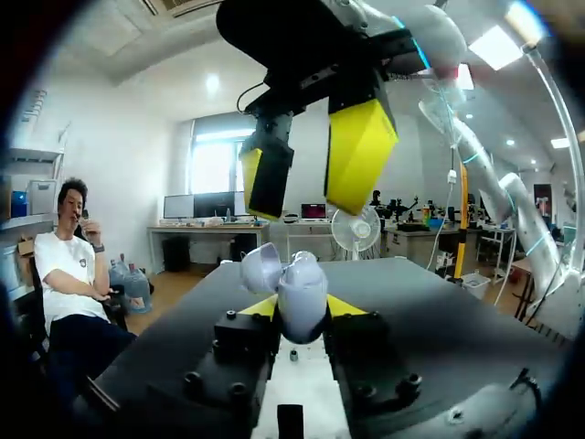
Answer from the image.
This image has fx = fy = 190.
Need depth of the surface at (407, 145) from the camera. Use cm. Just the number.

265.6

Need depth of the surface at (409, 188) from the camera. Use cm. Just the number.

268.9

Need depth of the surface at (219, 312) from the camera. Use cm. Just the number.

31.8

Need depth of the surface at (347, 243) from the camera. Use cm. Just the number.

120.4

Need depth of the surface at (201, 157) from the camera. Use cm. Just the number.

279.5

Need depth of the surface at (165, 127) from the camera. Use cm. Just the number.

223.6

